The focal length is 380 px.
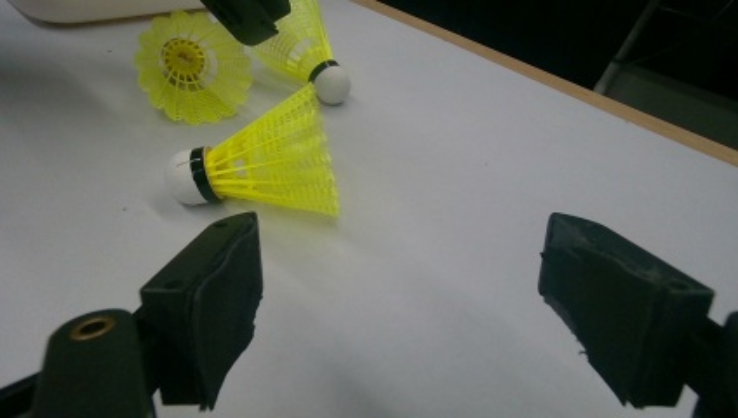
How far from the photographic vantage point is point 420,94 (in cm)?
31.2

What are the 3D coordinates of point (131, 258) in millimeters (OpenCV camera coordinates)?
(-102, 21, 162)

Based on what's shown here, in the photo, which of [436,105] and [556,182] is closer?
[556,182]

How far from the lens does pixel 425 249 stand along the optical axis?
19.0 cm

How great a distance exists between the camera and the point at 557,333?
0.542 ft

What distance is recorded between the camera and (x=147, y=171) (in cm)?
20.1

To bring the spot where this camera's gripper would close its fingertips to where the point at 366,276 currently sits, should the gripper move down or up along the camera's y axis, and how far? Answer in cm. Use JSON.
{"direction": "down", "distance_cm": 2.2}

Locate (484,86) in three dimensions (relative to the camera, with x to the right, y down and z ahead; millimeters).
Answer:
(107, -113, 344)

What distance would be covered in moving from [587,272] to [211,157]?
0.158 meters

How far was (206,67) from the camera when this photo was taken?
0.789 ft

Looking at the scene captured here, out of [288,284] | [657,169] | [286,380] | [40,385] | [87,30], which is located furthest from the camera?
[87,30]

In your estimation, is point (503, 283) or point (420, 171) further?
point (420, 171)

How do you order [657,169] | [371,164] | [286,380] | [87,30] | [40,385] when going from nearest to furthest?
[40,385] < [286,380] < [371,164] < [657,169] < [87,30]

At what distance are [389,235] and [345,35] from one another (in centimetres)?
27.5

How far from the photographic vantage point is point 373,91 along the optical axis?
306 mm

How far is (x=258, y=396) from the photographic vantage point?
130 millimetres

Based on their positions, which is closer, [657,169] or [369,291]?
[369,291]

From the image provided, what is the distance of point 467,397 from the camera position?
139 mm

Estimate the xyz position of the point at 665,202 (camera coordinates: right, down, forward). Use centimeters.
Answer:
(19.9, -0.5, 25.0)

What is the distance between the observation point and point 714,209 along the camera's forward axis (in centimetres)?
25.2

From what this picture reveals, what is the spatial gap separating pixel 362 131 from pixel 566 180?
0.462ft

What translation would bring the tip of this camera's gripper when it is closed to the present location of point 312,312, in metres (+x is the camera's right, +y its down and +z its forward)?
(-0.032, 0.034, 0.043)

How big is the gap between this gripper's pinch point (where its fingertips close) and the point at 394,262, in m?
0.071

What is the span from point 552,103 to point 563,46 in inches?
53.75

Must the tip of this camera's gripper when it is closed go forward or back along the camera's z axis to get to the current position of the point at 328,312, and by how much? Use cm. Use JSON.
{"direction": "forward", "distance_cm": 4.4}

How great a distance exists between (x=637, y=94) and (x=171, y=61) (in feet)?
5.458

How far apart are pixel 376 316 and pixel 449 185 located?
104mm
